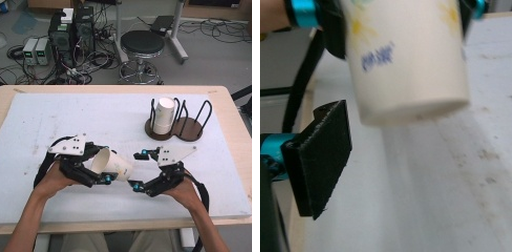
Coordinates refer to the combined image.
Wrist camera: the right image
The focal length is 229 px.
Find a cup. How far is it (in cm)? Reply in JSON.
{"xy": [409, 63], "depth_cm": 8.9}
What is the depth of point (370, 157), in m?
0.231
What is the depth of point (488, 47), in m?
0.425
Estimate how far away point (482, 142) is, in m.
0.247
